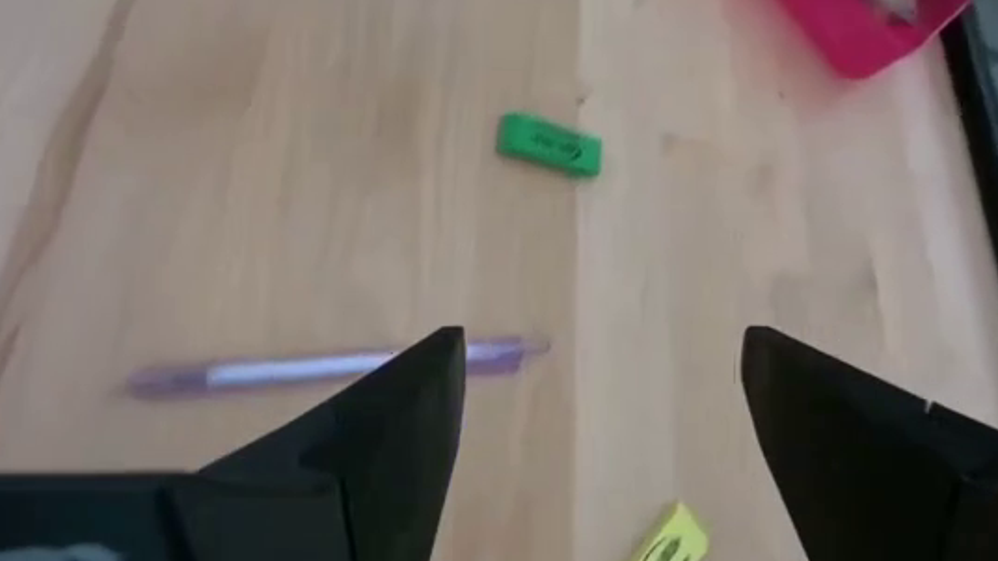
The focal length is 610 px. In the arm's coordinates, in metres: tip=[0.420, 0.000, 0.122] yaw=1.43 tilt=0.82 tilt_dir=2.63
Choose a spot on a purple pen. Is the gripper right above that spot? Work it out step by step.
Purple pen: at (328, 366)
Where the gripper would land: (443, 421)
Error right in the image ~ -0.043 m
Error up in the image ~ 0.016 m
Image right, in the arm's axes = (cos(yaw), sin(yaw)) = (cos(1.43), sin(1.43)) = (0.140, 0.990)
Image up, in the arm's axes = (-sin(yaw), cos(yaw)) = (-0.990, 0.140)
Move = error right * image right + error up * image up = -0.043 * (0.140, 0.990) + 0.016 * (-0.990, 0.140) = (-0.022, -0.040) m
Target = tip + move = (0.420, 0.000) + (-0.022, -0.040) = (0.398, -0.040) m
Length of the move = sqrt((-0.022)**2 + (-0.040)**2) = 0.046 m
Lined up (within 0.02 m)? 0.046 >= 0.02, so no
